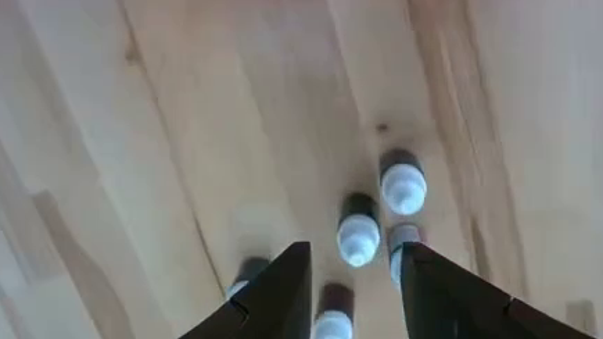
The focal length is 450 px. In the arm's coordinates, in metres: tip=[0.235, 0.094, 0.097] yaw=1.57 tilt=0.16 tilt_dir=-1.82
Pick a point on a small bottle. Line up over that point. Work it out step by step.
Small bottle: pixel (402, 186)
Going straight down, the gripper lands at: (380, 157)
Offset right in the picture ≈ 0.010 m
Offset up in the picture ≈ -0.002 m
Picture right, in the arm's axes = (cos(yaw), sin(yaw)) = (cos(1.57), sin(1.57)) = (0.001, 1.000)
Picture up, in the arm's axes = (-sin(yaw), cos(yaw)) = (-1.000, 0.001)
Move = offset right × picture right + offset up × picture up = 0.010 × (0.001, 1.000) + (-0.002) × (-1.000, 0.001) = (0.002, 0.010) m
Target = tip + move = (0.235, 0.094) + (0.002, 0.010) = (0.237, 0.104) m
Length of the move = √(0.002² + 0.010²) = 0.010 m
Lined up already (within 0.02 m)? 0.010 < 0.02, so yes
